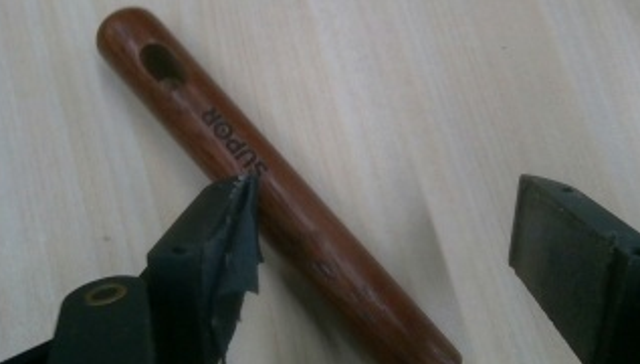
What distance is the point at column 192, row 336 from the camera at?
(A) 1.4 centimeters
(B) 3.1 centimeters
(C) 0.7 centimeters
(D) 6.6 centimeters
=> D
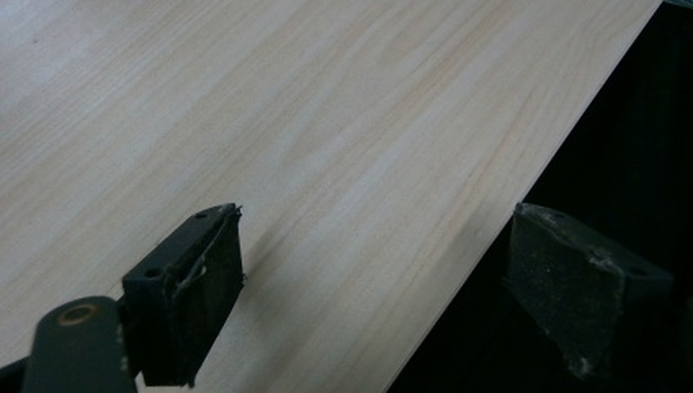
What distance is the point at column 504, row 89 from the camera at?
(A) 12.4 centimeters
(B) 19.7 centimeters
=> A
